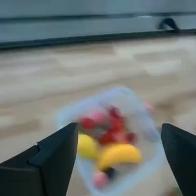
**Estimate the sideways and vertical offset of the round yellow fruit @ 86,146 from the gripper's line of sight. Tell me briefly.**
The move is 0.046m left and 0.152m down.

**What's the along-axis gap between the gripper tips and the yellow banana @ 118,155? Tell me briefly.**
The yellow banana @ 118,155 is 0.215m ahead.

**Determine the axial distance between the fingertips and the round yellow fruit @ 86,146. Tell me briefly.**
Roughly 0.202m ahead of the tips.

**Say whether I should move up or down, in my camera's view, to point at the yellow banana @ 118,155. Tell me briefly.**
That's a move down.

